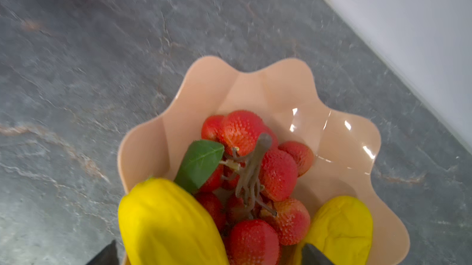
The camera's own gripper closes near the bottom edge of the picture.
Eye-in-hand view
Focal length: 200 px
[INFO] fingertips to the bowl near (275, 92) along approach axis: 15 centimeters
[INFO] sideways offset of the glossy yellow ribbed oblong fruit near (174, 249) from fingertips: left by 2 centimeters
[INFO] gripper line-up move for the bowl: right by 7 centimeters and up by 4 centimeters
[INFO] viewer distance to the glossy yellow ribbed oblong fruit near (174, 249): 12 centimeters
